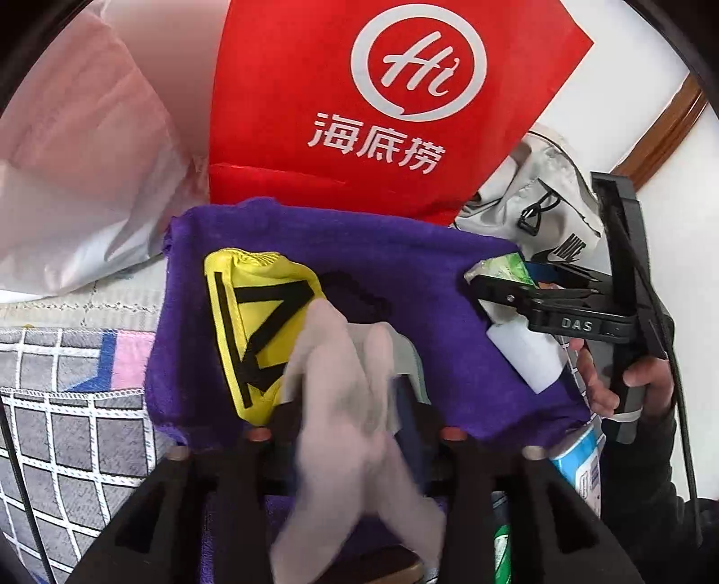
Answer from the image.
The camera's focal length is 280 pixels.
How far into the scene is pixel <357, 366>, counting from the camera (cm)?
Its depth is about 11.2 centimetres.
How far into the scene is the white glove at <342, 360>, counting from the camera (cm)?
Its depth is about 10.8 centimetres.
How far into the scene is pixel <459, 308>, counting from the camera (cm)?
Its depth is about 23.5 centimetres.
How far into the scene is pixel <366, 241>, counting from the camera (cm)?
Its depth is about 20.5 centimetres.
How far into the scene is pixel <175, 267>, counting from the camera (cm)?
Its depth is about 12.6 centimetres.
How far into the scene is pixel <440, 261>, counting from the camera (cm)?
Its depth is about 24.5 centimetres.
